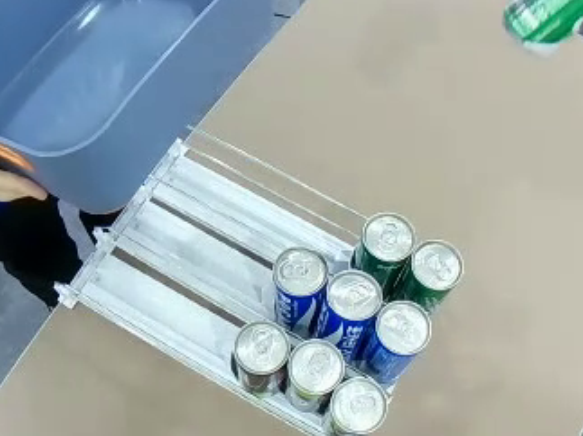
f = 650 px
| distance from camera to the surface at x=475, y=24 | 91.1 cm |
| deeper object, the surface at x=325, y=53 vs the surface at x=358, y=307 | the surface at x=325, y=53 |
| distance from the surface at x=129, y=296 to the surface at x=542, y=379 | 48.0 cm |
| range the surface at x=325, y=53 to the surface at x=141, y=253 | 36.7 cm |
| 3D dist the surface at x=401, y=319 to the surface at x=358, y=307 | 3.7 cm |
| the surface at x=129, y=296 depth from viewpoint | 70.9 cm |
| the surface at x=141, y=253 z distance from camera | 73.3 cm |
| depth at the surface at x=542, y=379 | 68.8 cm |
